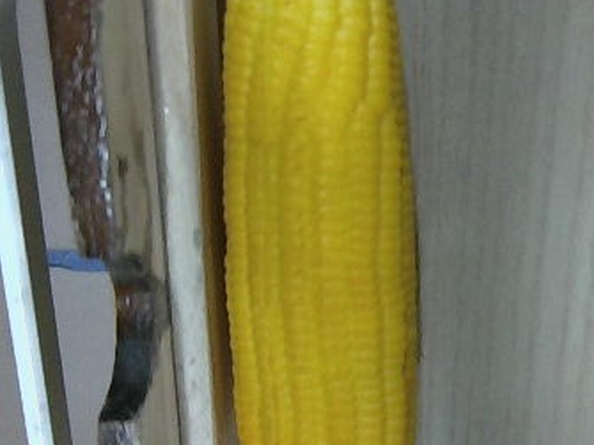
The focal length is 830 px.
1. From the surface at (164, 378), how far is the surface at (238, 318)?
approx 20 millimetres
2. The surface at (555, 64) and the surface at (93, 284): distance?
Around 276 millimetres, point to point.
3. Out of the surface at (442, 341) and the surface at (201, 273), which is closer in?
I'd say the surface at (201, 273).
